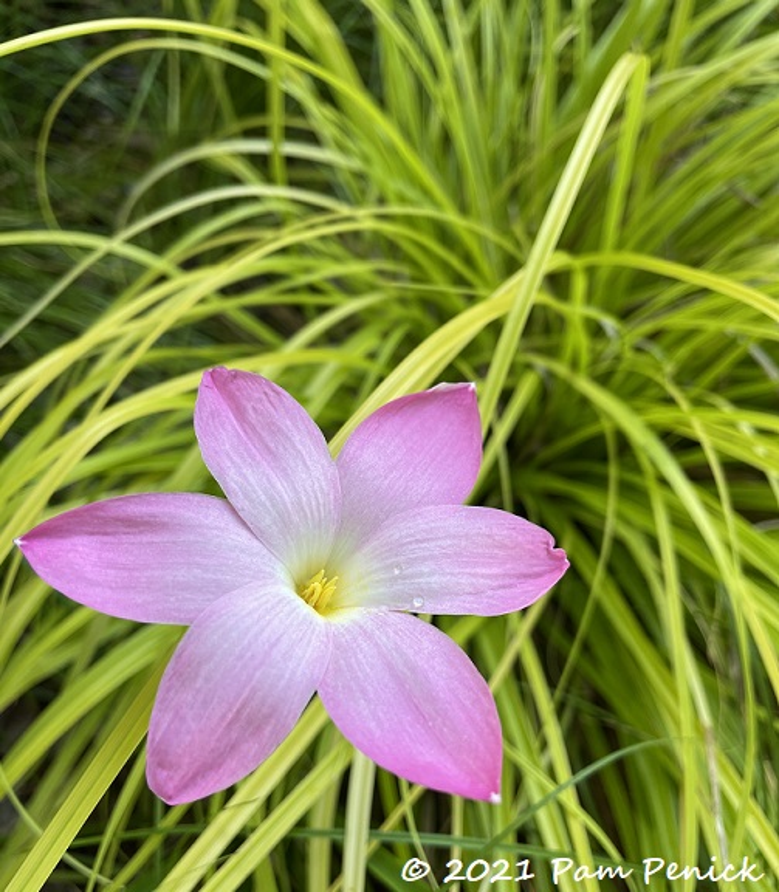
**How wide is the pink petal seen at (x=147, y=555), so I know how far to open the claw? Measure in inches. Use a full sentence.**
The physical width of the pink petal seen at (x=147, y=555) comes out to 0.7 in.

